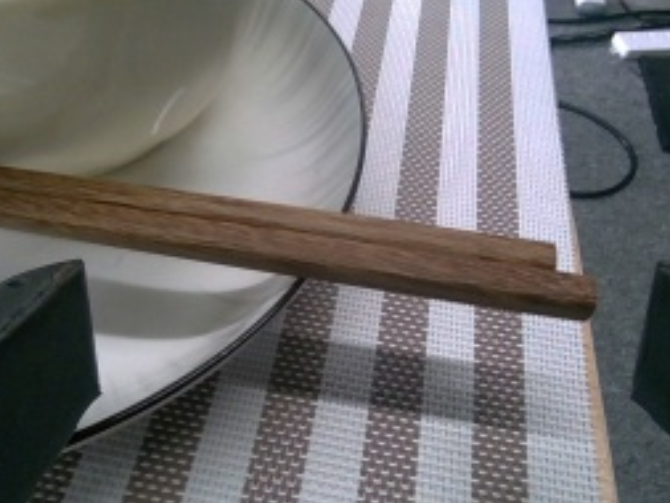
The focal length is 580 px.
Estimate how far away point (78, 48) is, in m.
0.099
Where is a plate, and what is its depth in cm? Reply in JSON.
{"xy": [308, 91], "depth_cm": 16.1}
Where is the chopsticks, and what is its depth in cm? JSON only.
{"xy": [189, 223], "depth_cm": 10.7}
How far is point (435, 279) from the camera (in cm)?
10.1
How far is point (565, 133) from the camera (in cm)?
112.0
